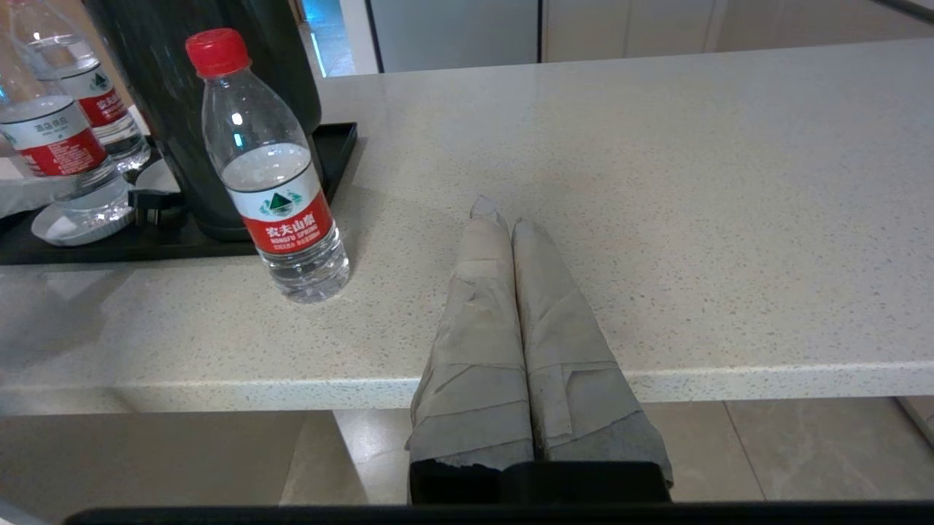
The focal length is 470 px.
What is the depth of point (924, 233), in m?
0.393
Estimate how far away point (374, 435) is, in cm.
117.6
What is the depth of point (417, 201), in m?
0.479
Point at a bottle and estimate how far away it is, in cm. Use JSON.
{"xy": [251, 130], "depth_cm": 29.1}
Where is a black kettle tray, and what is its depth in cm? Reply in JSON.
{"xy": [147, 243], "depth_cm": 46.5}
